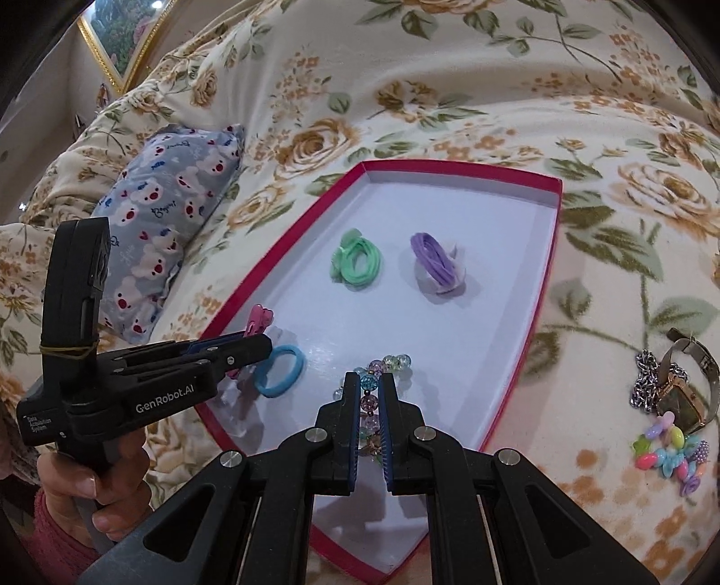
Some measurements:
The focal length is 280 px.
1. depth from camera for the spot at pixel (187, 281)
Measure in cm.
About 42.7 centimeters
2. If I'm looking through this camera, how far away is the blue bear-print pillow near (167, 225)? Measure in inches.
About 17.2 inches
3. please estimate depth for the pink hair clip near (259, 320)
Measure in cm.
About 19.2 centimeters
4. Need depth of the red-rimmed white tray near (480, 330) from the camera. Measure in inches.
About 6.0 inches
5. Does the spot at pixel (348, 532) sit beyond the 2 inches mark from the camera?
Yes
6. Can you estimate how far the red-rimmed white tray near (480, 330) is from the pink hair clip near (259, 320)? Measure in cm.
About 15.0 centimeters
